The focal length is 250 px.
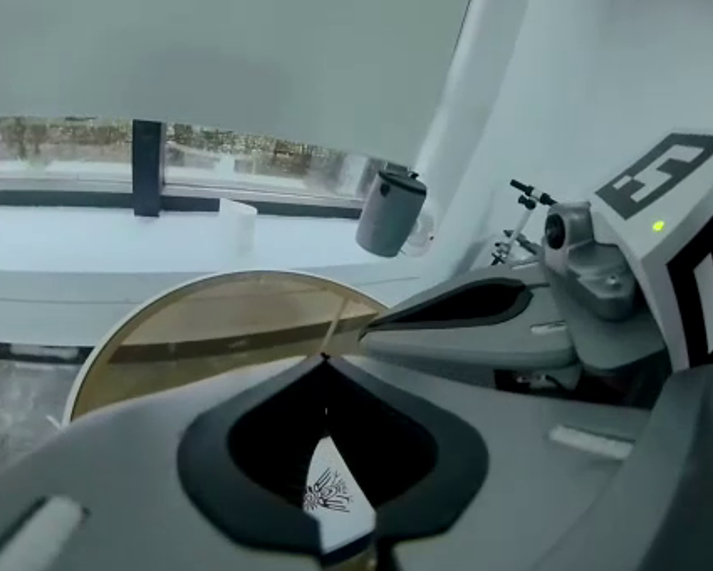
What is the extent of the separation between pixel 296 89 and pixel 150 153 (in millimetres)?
435

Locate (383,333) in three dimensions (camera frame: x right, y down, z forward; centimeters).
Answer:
(1.4, 2.4, 13.1)

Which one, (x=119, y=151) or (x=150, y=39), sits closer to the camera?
(x=150, y=39)

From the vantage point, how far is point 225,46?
371 mm

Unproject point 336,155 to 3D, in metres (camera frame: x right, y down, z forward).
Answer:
(-0.078, -0.545, 0.967)

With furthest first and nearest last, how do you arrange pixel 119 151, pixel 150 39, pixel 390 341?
pixel 119 151 → pixel 150 39 → pixel 390 341

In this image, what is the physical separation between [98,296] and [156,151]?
40.1 centimetres

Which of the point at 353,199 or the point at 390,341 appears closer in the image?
the point at 390,341

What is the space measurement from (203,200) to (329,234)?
450 millimetres

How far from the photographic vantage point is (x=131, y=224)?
1.738 feet

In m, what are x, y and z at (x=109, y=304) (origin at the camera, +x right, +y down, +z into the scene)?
(-0.585, 0.075, 0.456)

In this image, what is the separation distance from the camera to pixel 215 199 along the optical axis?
0.704 m

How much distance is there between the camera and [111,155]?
514 millimetres

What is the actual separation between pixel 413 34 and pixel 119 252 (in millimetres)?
1051

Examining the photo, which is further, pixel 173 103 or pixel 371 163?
pixel 371 163

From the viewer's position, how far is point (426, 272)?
111.2cm

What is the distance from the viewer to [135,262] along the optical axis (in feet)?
1.509

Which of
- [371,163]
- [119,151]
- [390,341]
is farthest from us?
[371,163]

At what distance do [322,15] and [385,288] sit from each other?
921mm

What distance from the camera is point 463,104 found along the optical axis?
0.731m

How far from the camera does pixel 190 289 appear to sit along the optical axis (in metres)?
0.406

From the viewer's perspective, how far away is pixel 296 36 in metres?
0.428

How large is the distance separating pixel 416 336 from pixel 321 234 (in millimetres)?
800
